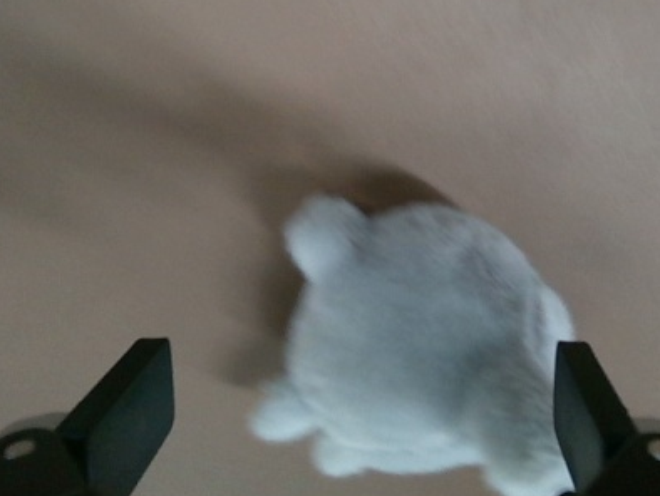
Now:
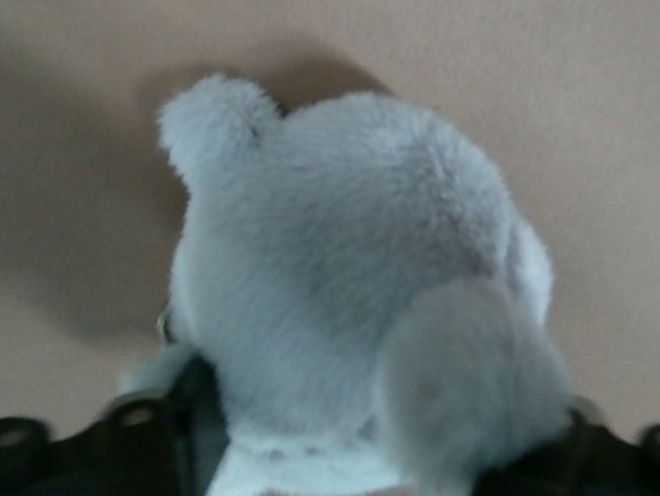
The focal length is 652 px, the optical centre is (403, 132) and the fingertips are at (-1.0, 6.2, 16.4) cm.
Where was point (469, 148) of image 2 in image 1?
[503, 244]
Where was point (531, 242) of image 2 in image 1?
[551, 302]
